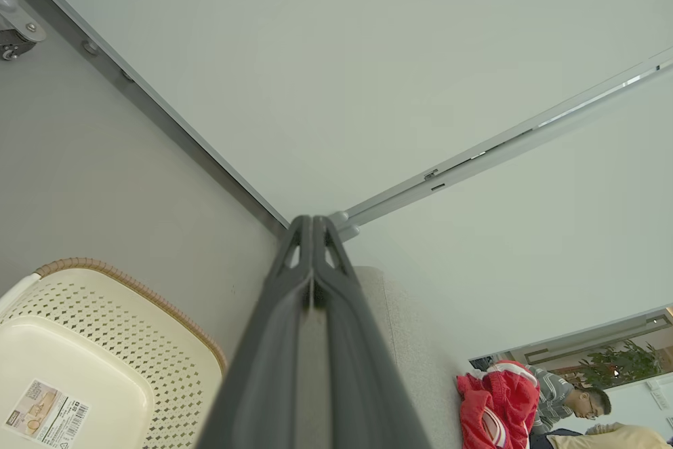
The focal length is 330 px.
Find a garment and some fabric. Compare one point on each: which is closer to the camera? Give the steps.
Garment: at (556, 387), depth ~ 225.2 cm
Fabric: at (501, 394), depth ~ 55.6 cm
Compare the depths: 55.6 < 225.2
Closer: fabric
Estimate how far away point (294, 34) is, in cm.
62.9
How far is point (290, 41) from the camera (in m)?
0.637
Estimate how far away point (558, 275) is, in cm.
103.6
